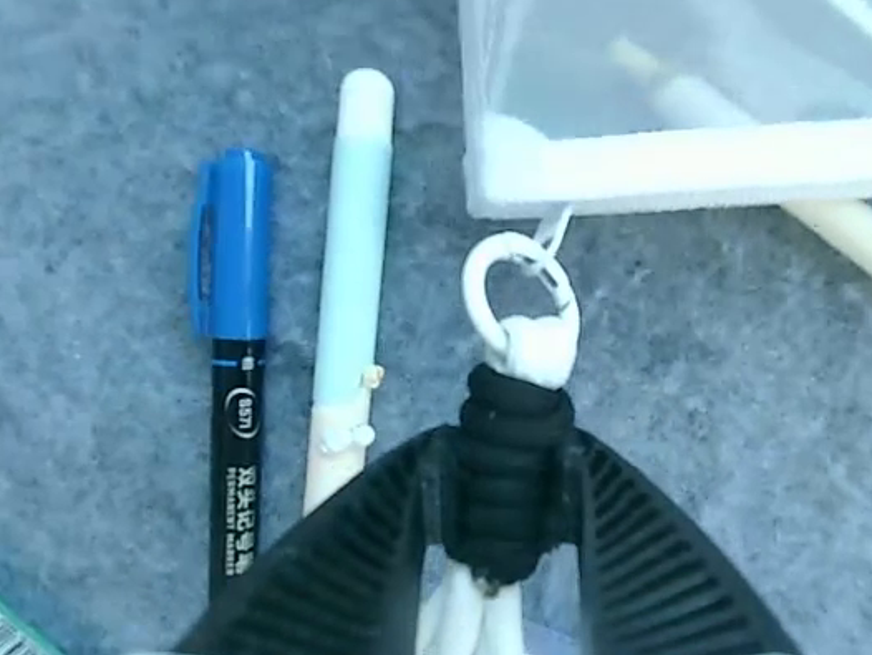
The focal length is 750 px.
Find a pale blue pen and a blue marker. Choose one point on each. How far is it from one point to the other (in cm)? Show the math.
Pale blue pen: pixel (348, 276), depth ≈ 15.9 cm
Blue marker: pixel (232, 249), depth ≈ 16.0 cm
Gap in the image plane ≈ 2.5 cm
Depth gap = 16.0 − 15.9 = 0.1 cm
Distance = √(gap in the image plane² + depth gap²) = √(2.5² + 0.1²) = 2.5 cm
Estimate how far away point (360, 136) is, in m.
0.157
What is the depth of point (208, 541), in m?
0.173
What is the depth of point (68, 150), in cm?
17.0
